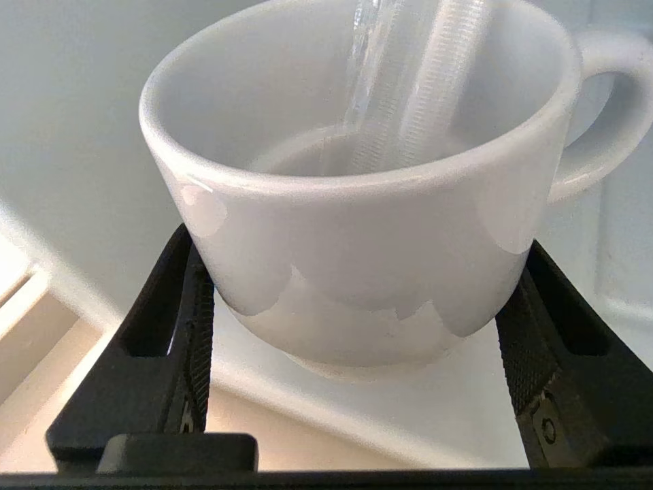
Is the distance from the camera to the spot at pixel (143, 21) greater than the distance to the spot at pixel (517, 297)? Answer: yes
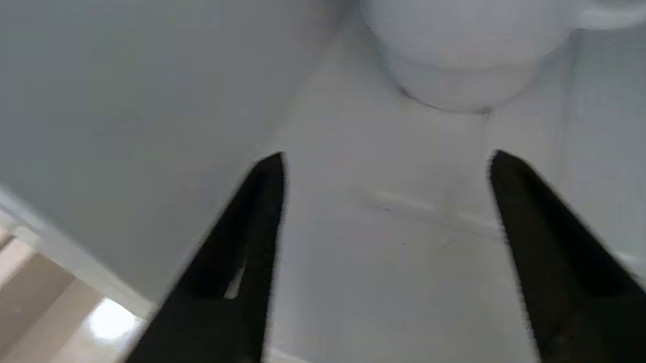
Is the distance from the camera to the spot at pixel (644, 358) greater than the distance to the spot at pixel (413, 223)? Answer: no
